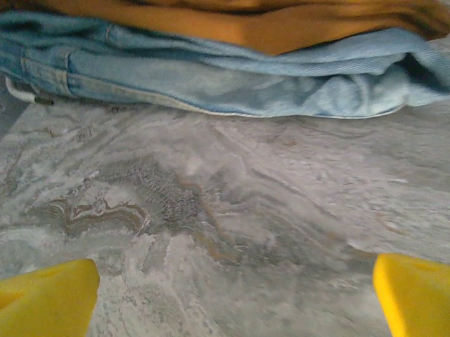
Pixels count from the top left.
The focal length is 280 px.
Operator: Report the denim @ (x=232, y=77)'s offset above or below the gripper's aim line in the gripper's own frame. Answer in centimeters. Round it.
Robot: Up by 4 cm.
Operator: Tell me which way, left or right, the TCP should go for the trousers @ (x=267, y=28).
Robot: Right.
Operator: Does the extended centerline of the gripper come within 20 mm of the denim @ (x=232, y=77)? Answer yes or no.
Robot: No.
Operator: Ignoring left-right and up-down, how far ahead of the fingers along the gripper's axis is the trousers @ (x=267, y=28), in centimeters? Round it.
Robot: 13 cm.
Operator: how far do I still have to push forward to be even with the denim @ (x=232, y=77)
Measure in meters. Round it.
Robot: 0.15 m.
